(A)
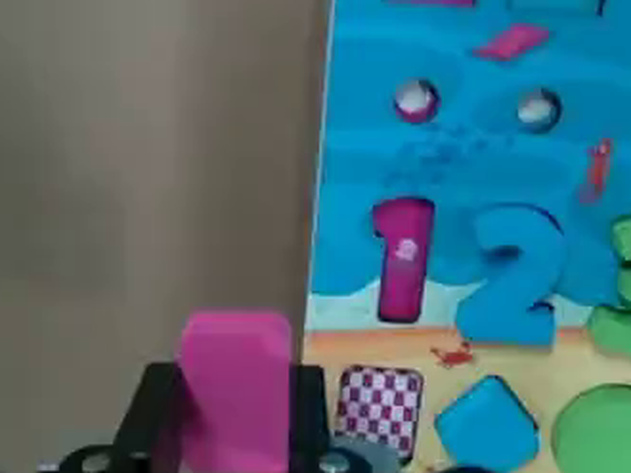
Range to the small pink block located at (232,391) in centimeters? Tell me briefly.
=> It's roughly 15.4 cm from the lens.
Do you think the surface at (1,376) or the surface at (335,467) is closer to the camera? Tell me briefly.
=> The surface at (335,467), it seems.
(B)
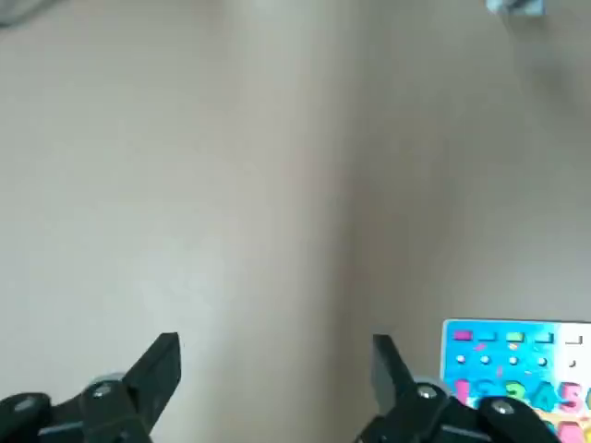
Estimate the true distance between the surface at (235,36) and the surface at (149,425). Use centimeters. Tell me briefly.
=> Roughly 46.9 cm in a straight line.
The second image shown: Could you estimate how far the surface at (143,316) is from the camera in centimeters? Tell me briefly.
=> I'd estimate 48.1 cm.
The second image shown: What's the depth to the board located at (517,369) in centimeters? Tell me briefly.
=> Maybe 47.1 cm.
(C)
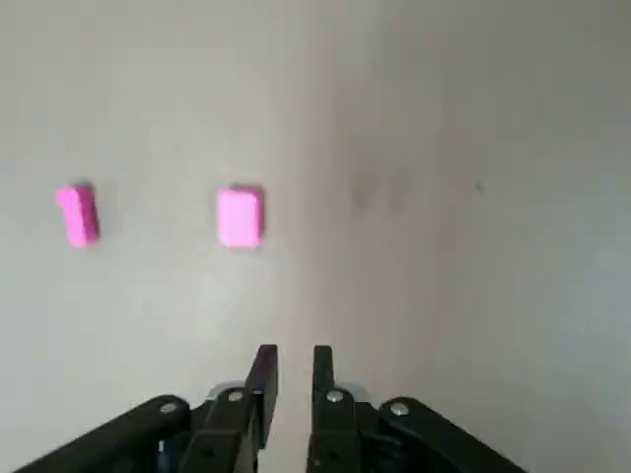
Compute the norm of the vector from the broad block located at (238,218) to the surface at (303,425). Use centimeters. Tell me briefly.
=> Approximately 16.1 cm.
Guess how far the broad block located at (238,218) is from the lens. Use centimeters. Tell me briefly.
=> Maybe 23.4 cm.
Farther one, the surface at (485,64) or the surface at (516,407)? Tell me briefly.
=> I think the surface at (516,407).
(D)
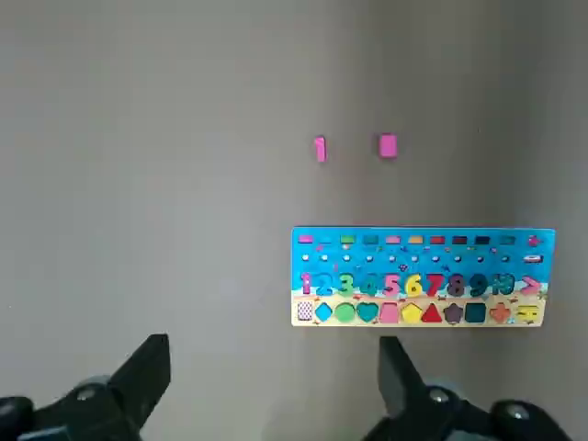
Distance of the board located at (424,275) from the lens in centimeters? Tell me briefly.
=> The camera is 61.6 cm from the board located at (424,275).
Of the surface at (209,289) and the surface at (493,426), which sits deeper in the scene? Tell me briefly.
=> Looks like the surface at (209,289).
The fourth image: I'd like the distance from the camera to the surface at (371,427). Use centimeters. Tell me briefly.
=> Somewhere near 67.3 cm.
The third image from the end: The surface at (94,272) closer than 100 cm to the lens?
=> Yes
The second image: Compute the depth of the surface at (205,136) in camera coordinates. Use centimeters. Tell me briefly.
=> Around 46.9 cm.
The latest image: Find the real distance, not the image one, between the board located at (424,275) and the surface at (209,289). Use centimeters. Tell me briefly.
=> ~37.6 cm
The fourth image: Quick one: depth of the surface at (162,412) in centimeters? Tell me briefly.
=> Roughly 67.5 cm.
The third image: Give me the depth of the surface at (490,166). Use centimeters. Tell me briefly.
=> About 22.8 cm.
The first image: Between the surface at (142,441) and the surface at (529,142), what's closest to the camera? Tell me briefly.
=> The nearer one is the surface at (142,441).
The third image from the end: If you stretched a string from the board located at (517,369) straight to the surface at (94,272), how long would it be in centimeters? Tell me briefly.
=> roughly 58.0 cm
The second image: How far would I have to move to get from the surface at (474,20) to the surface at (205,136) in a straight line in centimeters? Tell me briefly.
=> I'd say 37.7 cm.
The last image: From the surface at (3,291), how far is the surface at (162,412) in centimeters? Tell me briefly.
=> Looks like 36.2 cm.
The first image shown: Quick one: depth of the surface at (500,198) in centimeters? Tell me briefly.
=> Maybe 20.5 cm.
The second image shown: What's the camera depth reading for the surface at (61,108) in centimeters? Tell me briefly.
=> 47.1 cm, roughly.
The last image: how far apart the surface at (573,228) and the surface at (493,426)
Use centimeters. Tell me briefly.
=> Estimated: 66.5 cm.
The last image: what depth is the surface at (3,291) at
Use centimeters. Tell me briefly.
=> Somewhere near 63.3 cm.
